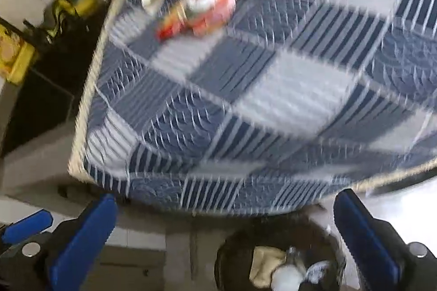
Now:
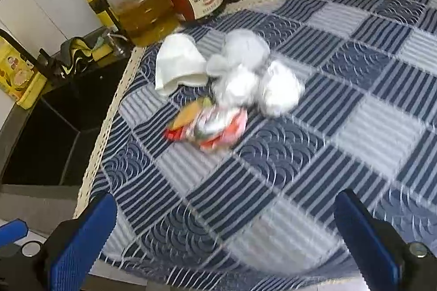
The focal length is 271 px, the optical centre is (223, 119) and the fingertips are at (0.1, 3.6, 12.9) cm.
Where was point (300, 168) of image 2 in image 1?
[297, 25]
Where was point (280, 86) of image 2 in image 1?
out of view
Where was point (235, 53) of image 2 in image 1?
out of view
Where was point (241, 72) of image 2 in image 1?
out of view
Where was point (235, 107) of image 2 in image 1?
out of view
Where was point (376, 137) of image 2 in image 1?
out of view
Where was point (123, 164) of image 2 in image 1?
[119, 78]
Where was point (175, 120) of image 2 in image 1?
[165, 20]
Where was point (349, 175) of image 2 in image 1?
[346, 21]
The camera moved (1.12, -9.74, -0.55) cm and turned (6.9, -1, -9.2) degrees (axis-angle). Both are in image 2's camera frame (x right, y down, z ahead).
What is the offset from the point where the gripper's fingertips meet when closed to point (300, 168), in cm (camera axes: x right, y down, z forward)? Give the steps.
Match in image 1: (297, 25)
Lens distortion: too large to triangulate
Depth by eye ≈ 25.5 cm
Right of the camera ≈ 7.6 cm
Down from the camera ≈ 4.8 cm
From the fingertips = (right, down, depth) − fingertips = (7.6, 4.8, 25.5) − (0.1, 3.6, 12.9) = (7.5, 1.2, 12.6) cm
Between the fingers? no
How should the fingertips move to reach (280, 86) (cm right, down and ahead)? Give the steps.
Match in image 1: out of view, so can't triangulate
Depth by eye ≈ 27.6 cm
Right of the camera ≈ 6.0 cm
Down from the camera ≈ -3.4 cm
From the fingertips = (right, down, depth) − fingertips = (6.0, -3.4, 27.6) − (0.1, 3.6, 12.9) = (5.9, -7.0, 14.7) cm
Between the fingers? no
